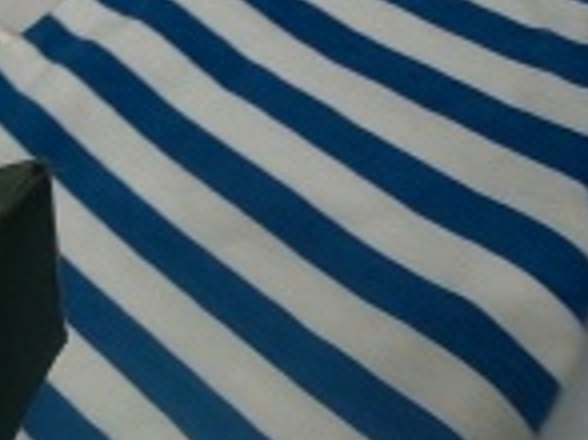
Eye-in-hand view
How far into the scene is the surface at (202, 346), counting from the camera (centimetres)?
Roughly 15.7 centimeters

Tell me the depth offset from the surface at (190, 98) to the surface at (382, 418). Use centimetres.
Roughly -3.5 centimeters

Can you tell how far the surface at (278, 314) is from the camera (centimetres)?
Roughly 15.7 centimeters

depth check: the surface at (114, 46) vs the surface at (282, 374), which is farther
The surface at (114, 46)

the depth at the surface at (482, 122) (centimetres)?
Roughly 16.3 centimeters

